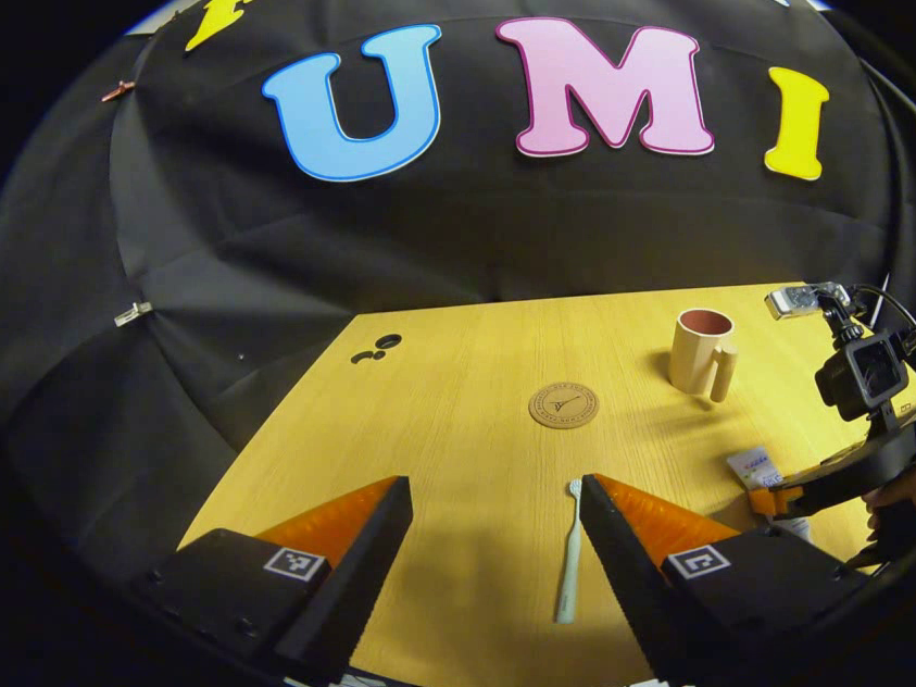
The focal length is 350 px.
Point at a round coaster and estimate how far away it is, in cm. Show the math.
Pixel: (563, 404)
Endpoints: (529, 405), (599, 405)
Apparent span = 599 − 529 = 70 px
Real span ≈ 8.7 cm
Depth = focal length × real span / apparent span = 350 × 8.7 / 70 = 43.5 cm
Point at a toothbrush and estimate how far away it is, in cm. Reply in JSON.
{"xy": [571, 553], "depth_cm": 23.0}
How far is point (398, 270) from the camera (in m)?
0.655
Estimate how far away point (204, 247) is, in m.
0.524
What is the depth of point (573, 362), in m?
0.495
